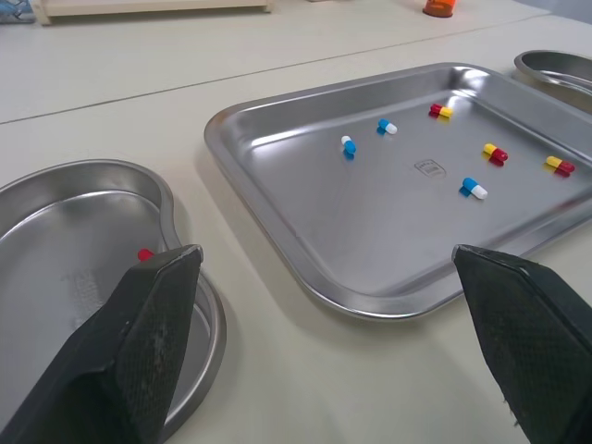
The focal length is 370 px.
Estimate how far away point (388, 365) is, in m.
0.168
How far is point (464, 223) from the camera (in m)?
0.241
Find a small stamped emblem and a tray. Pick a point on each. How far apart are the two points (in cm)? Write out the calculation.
Small stamped emblem: at (428, 166), depth ≈ 28.4 cm
Tray: at (366, 228), depth ≈ 23.1 cm
Offset in the image plane ≈ 7.5 cm
Depth offset = 28.4 - 23.1 = 5.3 cm
Straight-line distance = sqrt(offset in the image plane^2 + depth offset^2) = sqrt(7.5^2 + 5.3^2) = 9.2 cm
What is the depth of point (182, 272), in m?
0.086
